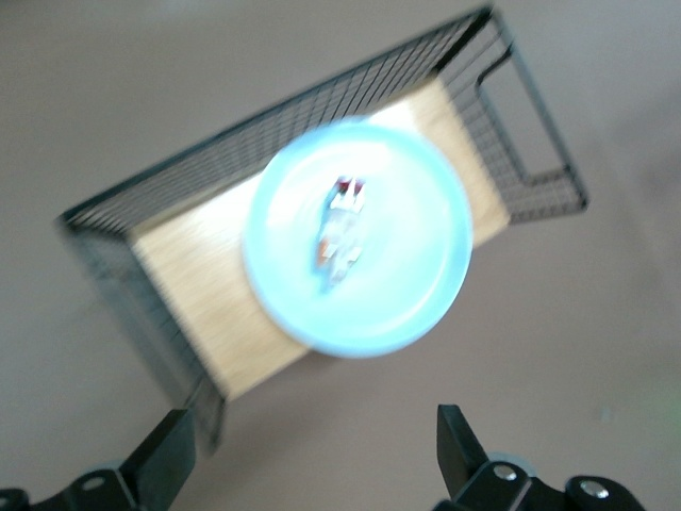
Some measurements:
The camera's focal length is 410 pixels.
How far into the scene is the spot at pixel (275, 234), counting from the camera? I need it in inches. 13.0
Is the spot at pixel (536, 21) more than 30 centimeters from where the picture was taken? yes
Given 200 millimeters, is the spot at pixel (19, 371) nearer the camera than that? no
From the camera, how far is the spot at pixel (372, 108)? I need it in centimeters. 35.9
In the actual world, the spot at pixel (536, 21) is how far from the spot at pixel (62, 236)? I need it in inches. 26.0
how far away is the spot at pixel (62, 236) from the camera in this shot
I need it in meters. 0.443
